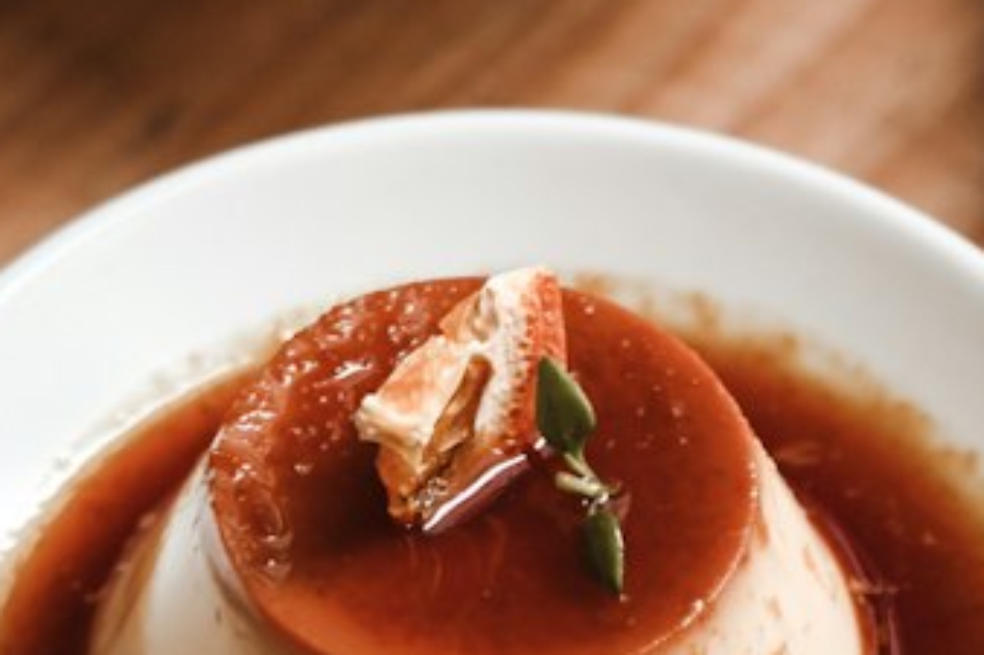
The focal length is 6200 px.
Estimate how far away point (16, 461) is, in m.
0.537
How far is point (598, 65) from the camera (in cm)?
63.6
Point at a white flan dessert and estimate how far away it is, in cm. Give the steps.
Pixel: (484, 638)
Edges: (88, 647), (869, 638)
Size in the image = √((869 - 88)² + (647 - 638)²) = 781 px
Actual size ≈ 6.4 cm
Distance from the camera = focal length × actual size / size in the image = 6200 × 6.4 / 781 = 50.8 cm
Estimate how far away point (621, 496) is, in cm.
51.5
